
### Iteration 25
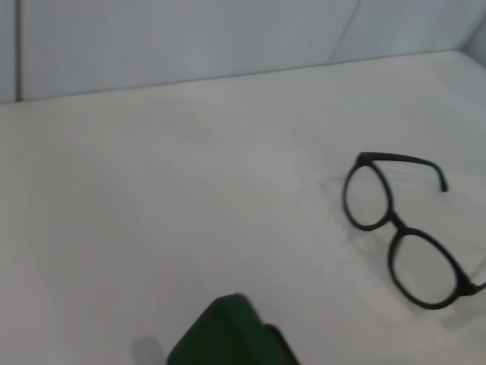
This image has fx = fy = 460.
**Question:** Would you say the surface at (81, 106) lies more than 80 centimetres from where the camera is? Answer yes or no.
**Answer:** no

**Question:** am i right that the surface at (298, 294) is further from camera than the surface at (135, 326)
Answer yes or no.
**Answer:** yes

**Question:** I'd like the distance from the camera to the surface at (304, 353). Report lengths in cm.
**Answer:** 30.5


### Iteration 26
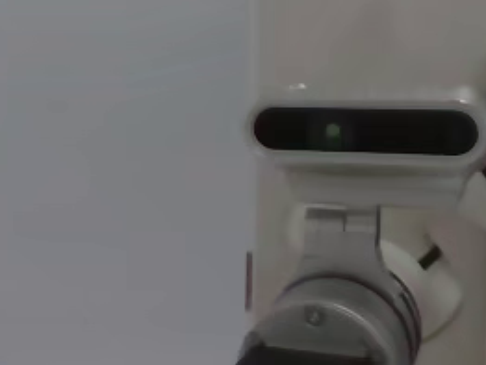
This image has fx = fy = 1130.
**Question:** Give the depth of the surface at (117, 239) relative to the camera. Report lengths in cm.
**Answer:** 78.2

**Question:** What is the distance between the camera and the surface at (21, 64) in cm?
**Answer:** 76.7

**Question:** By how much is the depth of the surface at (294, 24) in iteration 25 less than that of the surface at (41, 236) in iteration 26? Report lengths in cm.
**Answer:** 27.7

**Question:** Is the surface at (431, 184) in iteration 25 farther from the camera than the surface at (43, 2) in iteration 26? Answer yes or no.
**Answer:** no

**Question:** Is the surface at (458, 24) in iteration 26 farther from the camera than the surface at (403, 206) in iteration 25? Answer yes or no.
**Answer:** yes

